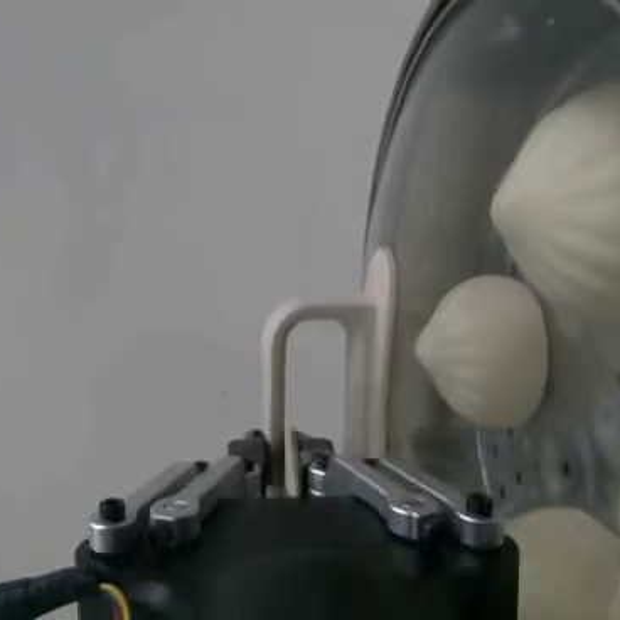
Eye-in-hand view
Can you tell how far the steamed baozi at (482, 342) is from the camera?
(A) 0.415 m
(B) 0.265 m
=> B
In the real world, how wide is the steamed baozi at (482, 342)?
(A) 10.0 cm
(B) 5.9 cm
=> B
